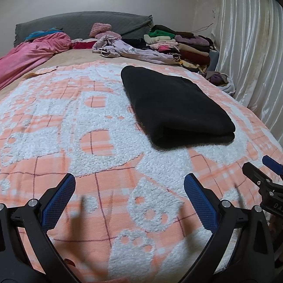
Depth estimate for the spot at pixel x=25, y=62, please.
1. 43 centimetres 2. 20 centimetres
1
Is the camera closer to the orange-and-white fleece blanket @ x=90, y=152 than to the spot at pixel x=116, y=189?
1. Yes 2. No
2
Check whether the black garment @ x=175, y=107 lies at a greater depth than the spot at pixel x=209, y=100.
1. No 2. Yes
1
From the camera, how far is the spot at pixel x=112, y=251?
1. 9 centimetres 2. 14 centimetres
1
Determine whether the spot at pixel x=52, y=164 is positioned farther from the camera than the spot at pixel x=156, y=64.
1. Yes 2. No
2
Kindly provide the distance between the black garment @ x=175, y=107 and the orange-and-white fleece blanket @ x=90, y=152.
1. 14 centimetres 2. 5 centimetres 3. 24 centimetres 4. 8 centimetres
1
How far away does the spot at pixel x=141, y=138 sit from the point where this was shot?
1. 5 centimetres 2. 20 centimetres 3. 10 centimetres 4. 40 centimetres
2
